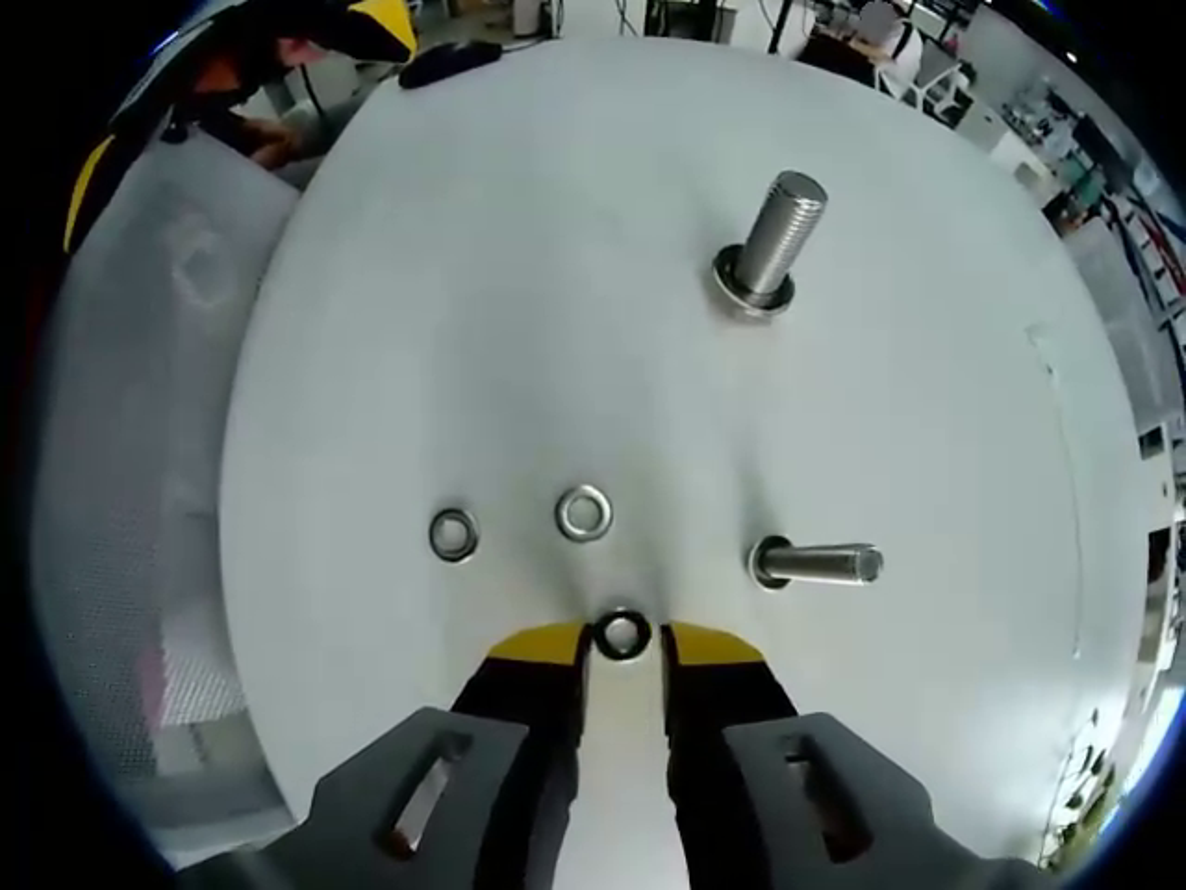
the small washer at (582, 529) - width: 1.8 cm
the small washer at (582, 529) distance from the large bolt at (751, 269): 11.2 cm
